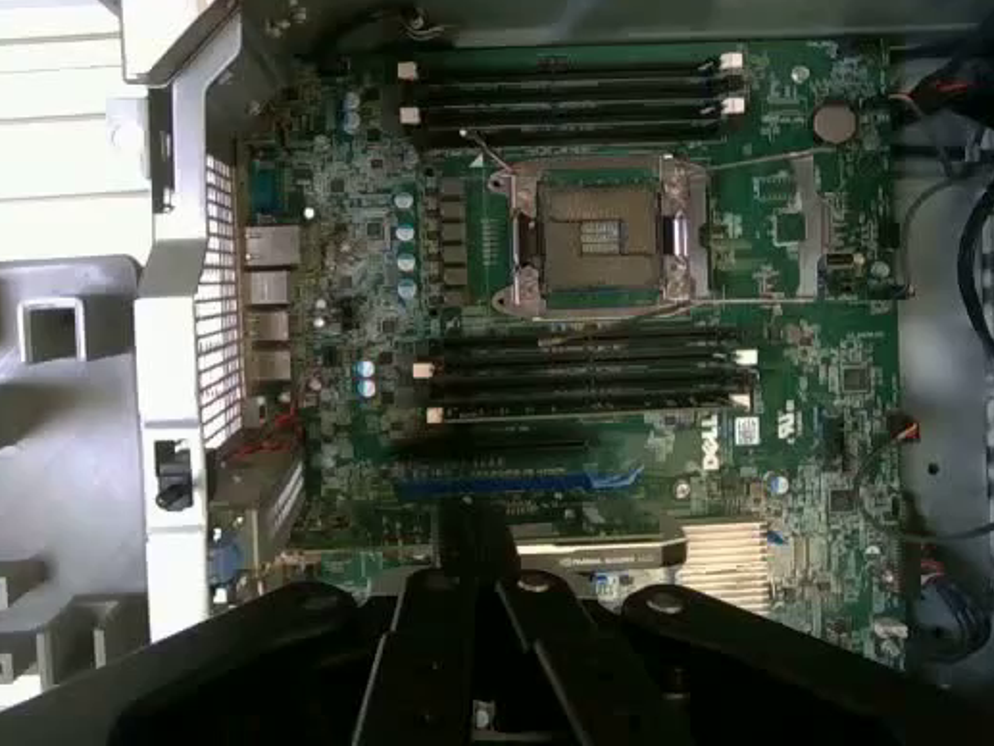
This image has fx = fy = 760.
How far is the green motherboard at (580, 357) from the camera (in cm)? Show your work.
True size ≈ 29.3 cm
Endpoints: (288, 364), (897, 350)
Apparent size = √((897 - 288)² + (364 - 350)²) = 609 px
Depth = focal length × true size / apparent size = 760 × 29.3 / 609 = 36.6 cm
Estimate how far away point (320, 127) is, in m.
0.361
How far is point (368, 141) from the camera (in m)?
0.361
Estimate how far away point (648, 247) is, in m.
0.356
